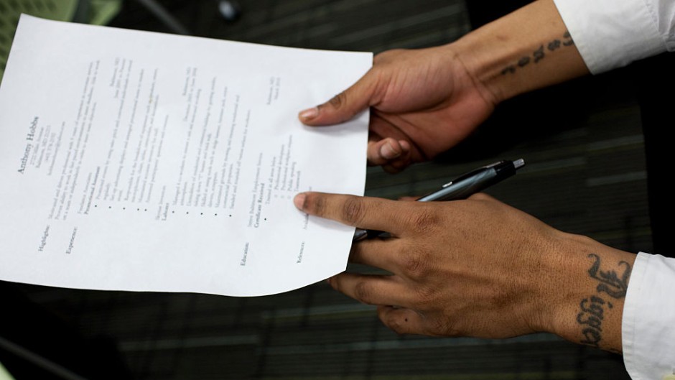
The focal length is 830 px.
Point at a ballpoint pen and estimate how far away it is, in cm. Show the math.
Position in the image: (462, 187)
Opposite edges: (352, 239), (523, 160)
Size in pixels = sqrt((523 - 352)**2 + (239 - 160)**2) = 188 px
True size ~ 13.3 cm
Depth = focal length * true size / size in pixels = 830 * 13.3 / 188 = 58.7 cm
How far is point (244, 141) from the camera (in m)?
0.594
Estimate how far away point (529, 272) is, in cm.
54.9
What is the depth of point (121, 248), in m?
0.552
